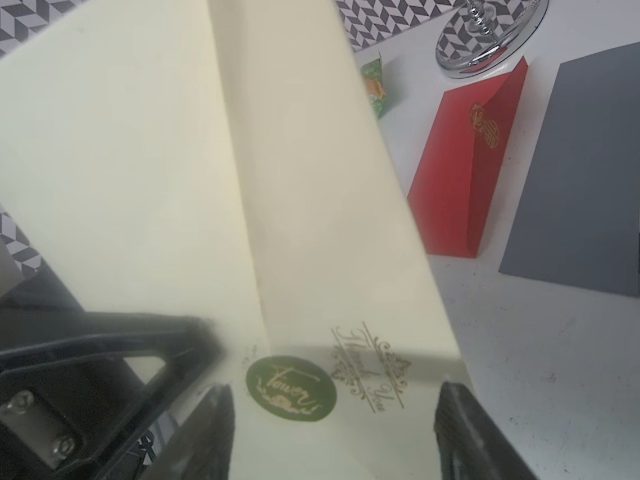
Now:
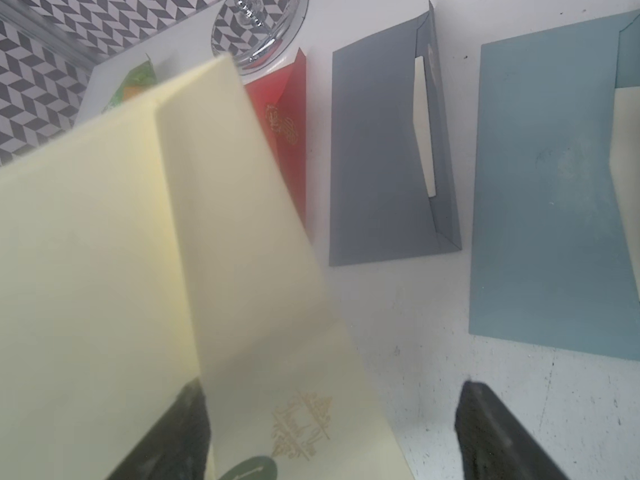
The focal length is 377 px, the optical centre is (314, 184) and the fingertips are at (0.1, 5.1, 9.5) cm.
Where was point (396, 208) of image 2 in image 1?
[594, 236]
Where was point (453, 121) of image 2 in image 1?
out of view
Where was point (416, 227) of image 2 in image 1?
[614, 262]
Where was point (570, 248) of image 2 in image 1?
out of view
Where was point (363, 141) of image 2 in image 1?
[572, 159]
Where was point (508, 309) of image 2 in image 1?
out of view
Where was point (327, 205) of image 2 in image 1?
[512, 213]
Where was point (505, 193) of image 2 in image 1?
out of view
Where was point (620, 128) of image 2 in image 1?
out of view
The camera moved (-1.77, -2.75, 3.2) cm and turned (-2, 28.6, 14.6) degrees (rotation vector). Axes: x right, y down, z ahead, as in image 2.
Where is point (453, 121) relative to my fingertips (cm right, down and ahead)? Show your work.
Match in image 1: out of view, so can't triangulate
Depth ≈ 30.9 cm
Right of the camera ≈ 11.4 cm
Down from the camera ≈ -4.9 cm
From the fingertips = (right, down, depth) − fingertips = (11.4, -4.9, 30.9) − (0.1, 5.1, 9.5) = (11.3, -10.0, 21.4) cm
Would the fingertips close on that exact spot? no
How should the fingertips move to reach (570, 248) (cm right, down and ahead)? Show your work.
Match in image 1: out of view, so can't triangulate
Depth ≈ 23.6 cm
Right of the camera ≈ 16.0 cm
Down from the camera ≈ 3.7 cm
From the fingertips = (right, down, depth) − fingertips = (16.0, 3.7, 23.6) − (0.1, 5.1, 9.5) = (15.9, -1.4, 14.1) cm
Would the fingertips close on that exact spot? no
